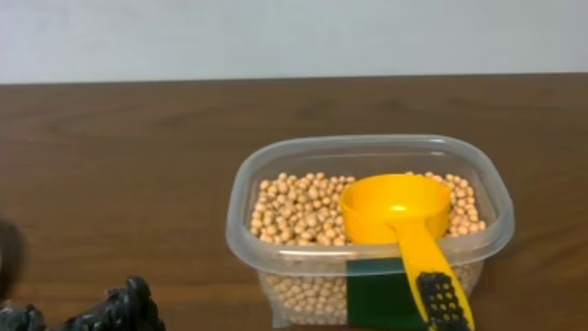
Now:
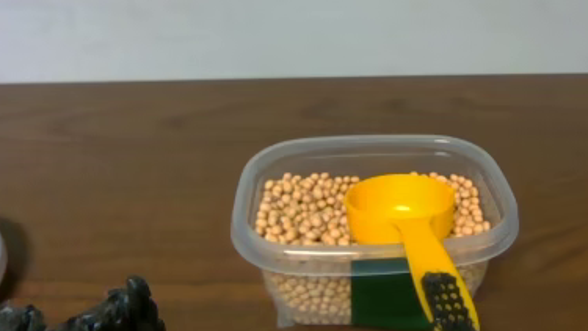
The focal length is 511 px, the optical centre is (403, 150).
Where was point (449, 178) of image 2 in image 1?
[444, 177]
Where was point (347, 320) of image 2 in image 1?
[343, 320]
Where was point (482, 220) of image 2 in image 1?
[477, 219]
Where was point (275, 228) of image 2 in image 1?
[270, 228]
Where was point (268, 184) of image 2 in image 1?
[264, 184]
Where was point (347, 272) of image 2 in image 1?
[342, 272]
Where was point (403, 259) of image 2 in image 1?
[398, 259]
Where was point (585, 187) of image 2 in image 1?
[581, 186]
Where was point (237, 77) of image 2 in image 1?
[233, 77]
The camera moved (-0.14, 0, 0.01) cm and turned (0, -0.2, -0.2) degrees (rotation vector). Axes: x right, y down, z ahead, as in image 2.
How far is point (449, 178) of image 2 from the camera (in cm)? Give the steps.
Same point in image 1: (444, 177)
Lens distortion: small
With the camera's turn undone = (444, 177) rotated by (0, 0.2, 0.2) degrees = (446, 177)
Shift in x = 446 - 449 = -3 px, too small to triangulate
Depth ≈ 35.4 cm
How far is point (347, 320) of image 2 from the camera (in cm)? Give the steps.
Same point in image 1: (343, 320)
Lens distortion: small
With the camera's turn undone = (343, 320) rotated by (0, 0.2, 0.2) degrees = (344, 320)
Shift in x = 344 - 347 = -3 px, too small to triangulate
Depth ≈ 29.5 cm
